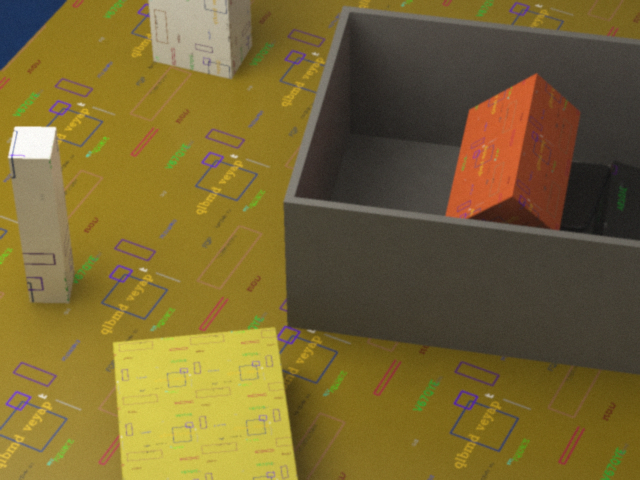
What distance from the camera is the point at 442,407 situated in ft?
6.824

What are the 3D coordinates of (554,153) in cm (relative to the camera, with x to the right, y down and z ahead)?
(22.7, -8.4, 211.2)

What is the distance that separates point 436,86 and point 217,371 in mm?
438

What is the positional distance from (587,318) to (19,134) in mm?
567

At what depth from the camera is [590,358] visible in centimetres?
210.5

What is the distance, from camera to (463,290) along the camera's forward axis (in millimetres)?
2074

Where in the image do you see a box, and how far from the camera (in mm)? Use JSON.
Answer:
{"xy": [516, 157], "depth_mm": 2074}

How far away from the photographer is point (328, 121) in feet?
7.204

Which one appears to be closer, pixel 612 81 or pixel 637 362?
pixel 637 362

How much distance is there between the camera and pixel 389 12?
2.241 metres

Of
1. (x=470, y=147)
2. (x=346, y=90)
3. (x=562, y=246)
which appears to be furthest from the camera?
(x=346, y=90)

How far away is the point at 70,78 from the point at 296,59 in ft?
0.834

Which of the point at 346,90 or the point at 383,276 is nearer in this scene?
the point at 383,276

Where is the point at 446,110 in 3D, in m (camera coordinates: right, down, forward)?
(0.134, -0.137, 2.309)

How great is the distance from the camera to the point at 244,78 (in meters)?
2.432

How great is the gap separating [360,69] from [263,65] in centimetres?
18.8

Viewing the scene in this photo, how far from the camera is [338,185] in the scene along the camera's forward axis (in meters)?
2.300

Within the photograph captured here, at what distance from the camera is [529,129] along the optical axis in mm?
2097
